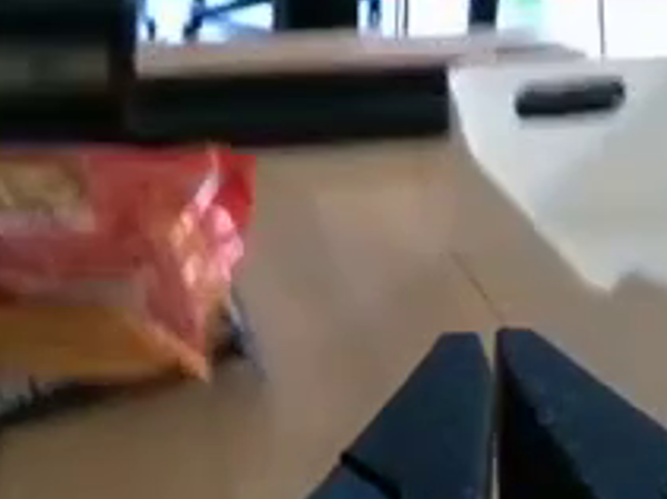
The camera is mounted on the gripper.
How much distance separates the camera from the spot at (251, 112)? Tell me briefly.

Depth: 22.0 inches.

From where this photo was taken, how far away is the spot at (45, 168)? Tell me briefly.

Estimated at 14.2 inches.

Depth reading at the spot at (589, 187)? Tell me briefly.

18.8 inches, roughly.

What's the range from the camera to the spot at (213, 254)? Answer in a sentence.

The spot at (213, 254) sits about 13.6 inches away.

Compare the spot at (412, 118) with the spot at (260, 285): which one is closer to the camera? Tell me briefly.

the spot at (260, 285)

